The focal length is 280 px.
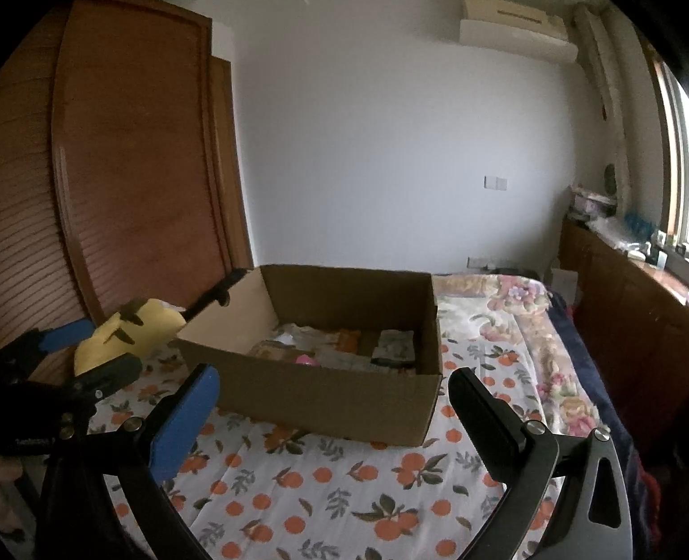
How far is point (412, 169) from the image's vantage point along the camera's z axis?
1779mm

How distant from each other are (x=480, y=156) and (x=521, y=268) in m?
0.896

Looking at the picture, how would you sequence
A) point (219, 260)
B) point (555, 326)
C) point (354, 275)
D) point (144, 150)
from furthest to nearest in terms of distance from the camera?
1. point (219, 260)
2. point (555, 326)
3. point (144, 150)
4. point (354, 275)

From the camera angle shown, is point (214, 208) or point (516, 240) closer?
point (214, 208)

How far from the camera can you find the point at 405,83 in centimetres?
152.4

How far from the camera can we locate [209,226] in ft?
3.583

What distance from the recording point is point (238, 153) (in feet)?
6.661

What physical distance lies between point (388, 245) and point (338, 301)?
1649mm

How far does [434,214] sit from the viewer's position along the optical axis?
1872mm

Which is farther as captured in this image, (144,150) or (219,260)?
(219,260)

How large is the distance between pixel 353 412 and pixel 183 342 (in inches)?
8.39

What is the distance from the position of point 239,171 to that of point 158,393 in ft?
6.821

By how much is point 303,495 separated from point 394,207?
1.907 metres

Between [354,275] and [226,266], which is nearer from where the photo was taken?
[354,275]

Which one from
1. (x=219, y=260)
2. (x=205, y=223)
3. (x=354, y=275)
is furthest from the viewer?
(x=219, y=260)

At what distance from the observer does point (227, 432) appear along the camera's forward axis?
0.296 metres

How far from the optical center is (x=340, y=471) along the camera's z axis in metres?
0.251

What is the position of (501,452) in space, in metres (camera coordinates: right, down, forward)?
(0.048, 0.051, 0.061)

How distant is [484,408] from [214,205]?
125.3 cm

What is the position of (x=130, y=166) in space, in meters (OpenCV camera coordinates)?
(-0.698, -0.385, 0.648)

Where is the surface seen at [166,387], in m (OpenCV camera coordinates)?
(-0.291, 0.176, 0.359)

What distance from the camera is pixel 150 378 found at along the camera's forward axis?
374 mm

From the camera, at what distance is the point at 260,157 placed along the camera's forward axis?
6.582ft
